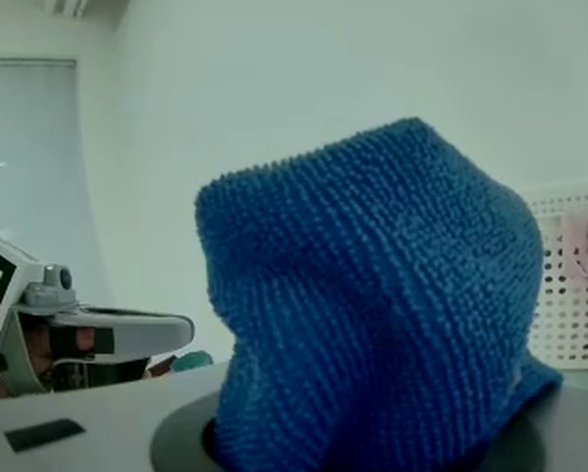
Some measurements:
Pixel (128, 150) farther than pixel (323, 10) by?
116.0 centimetres
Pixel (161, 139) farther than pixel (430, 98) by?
86.3 centimetres
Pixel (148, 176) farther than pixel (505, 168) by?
113.8 centimetres
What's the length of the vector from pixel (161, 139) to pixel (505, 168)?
145.8 centimetres
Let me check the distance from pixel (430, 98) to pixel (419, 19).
17.6 centimetres
